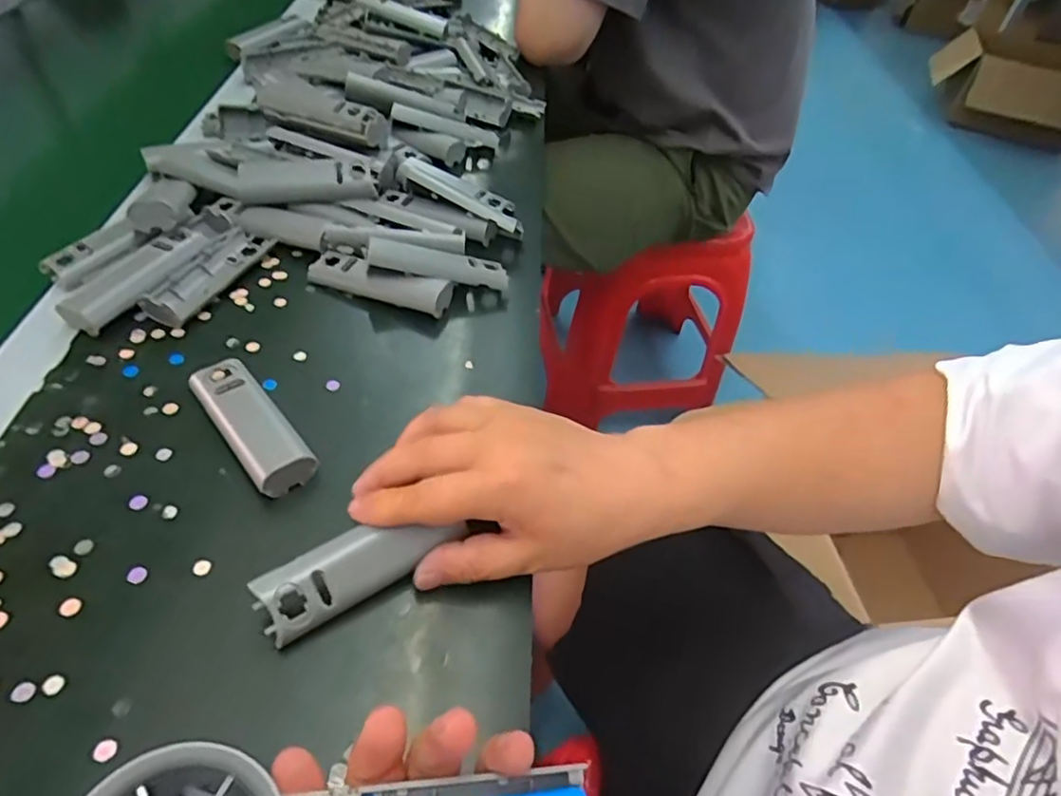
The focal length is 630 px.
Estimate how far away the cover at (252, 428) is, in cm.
36.4
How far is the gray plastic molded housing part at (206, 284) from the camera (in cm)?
44.8
